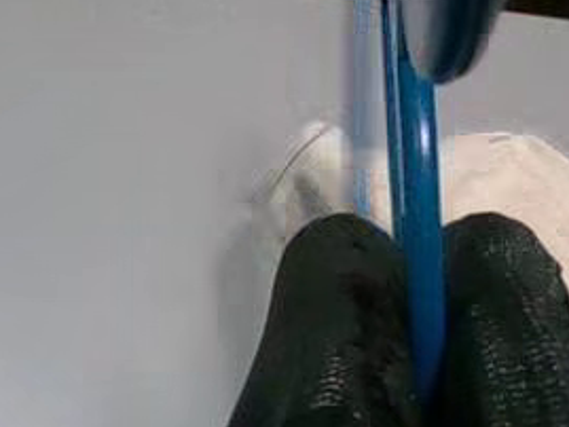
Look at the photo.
Need to know if the spot at pixel x=9, y=273 is further from the camera than the spot at pixel x=60, y=130. Return a boolean.

false

Need to know if the spot at pixel x=419, y=358 is further from the camera than the spot at pixel x=85, y=235. Return a boolean.

false

Need to know if the spot at pixel x=117, y=108 is further from the camera than the spot at pixel x=121, y=187. Return a boolean.

true

